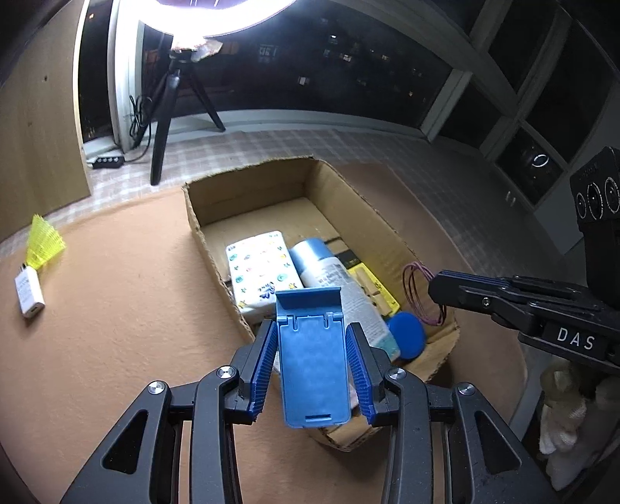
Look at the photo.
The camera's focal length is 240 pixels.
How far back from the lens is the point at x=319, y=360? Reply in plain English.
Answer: Depth: 11.8 cm.
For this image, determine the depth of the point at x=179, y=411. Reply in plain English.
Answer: It's roughly 6.2 cm from the lens.
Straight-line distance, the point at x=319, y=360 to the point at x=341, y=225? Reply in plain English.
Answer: About 20.0 cm.
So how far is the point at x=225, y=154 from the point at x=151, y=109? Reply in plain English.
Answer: Around 15.5 cm.
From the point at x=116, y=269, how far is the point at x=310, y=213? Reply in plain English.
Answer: Somewhere around 24.6 cm.
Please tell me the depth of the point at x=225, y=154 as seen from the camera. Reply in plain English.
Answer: 34.8 cm, roughly.
